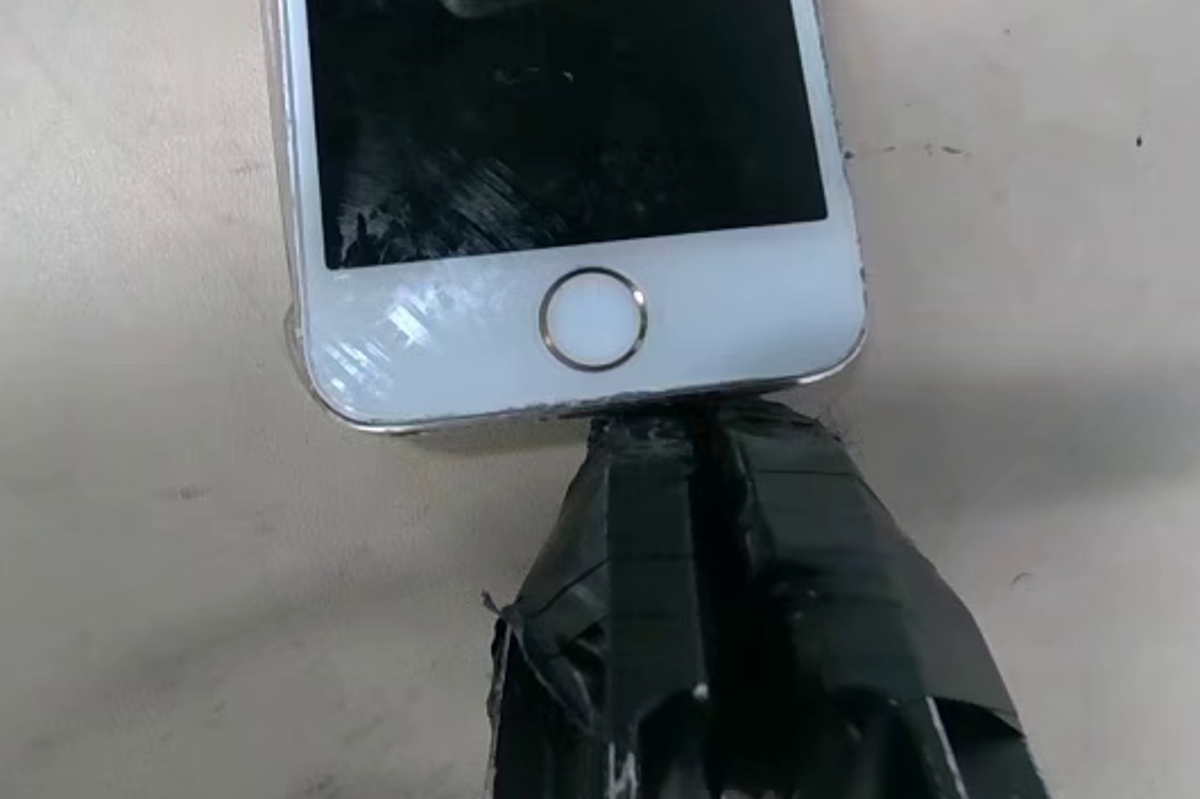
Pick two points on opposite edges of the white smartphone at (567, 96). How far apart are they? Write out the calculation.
Physical size: about 5.6 cm
Edge pixels: (276, 126), (826, 71)
Size in pixels = sqrt((826 - 276)^2 + (126 - 71)^2) = 553 px
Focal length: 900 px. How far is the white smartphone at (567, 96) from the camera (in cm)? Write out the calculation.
Distance = focal length * physical size / size in pixels = 900 * 5.6 / 553 = 9.1 cm
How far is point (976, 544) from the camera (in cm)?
10.1
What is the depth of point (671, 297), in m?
0.088
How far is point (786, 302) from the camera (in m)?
0.089
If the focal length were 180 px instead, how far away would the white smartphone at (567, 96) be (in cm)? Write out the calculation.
Distance = focal length * physical size / size in pixels = 180 * 5.6 / 553 = 1.8 cm
